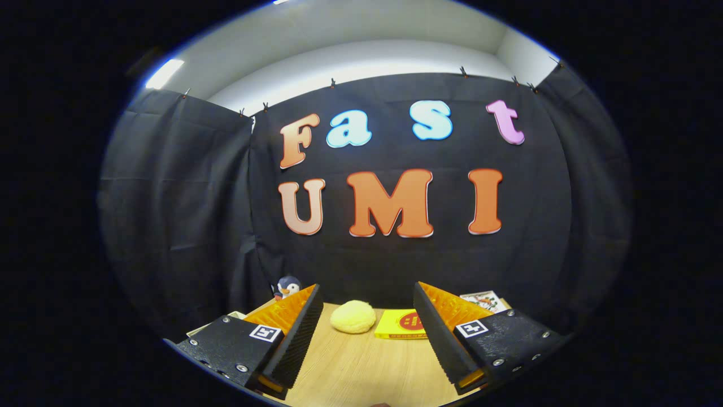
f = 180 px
| pixel (508, 279) depth (from camera) | 63.6 centimeters. |
| the small penguin toy at (287, 287) z distance from camera | 64.8 centimeters. |
| the flat yellow box at (403, 324) / the small penguin toy at (287, 287) distance | 47.6 centimeters. |
| closer: pixel (419, 261) or the flat yellow box at (403, 324) | The flat yellow box at (403, 324). |
| pixel (399, 228) depth (from camera) | 78.7 centimeters. |
